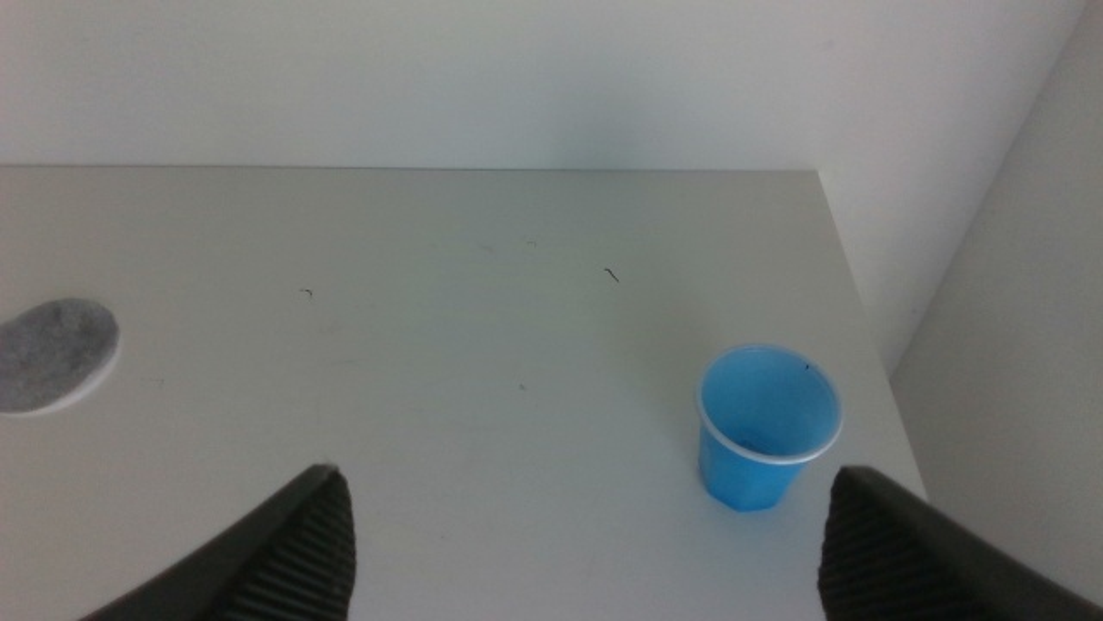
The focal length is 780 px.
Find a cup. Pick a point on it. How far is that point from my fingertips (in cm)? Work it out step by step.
Where the fingertips would meet: at (595, 516), depth ≈ 11.9 cm
Cup: at (767, 402), depth ≈ 43.1 cm
Ahead = object depth - fingertip depth = 43.1 - 11.9 = 31.2 cm
Right of the fingertips ≈ 11.2 cm
Down from the fingertips ≈ 2.0 cm
Straight-line distance = √(ahead² + right² + down²) = √(31.2² + 11.2² + 2.0²) = 33.2 cm
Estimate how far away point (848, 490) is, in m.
0.110
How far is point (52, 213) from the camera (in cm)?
60.4
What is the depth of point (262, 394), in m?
0.493
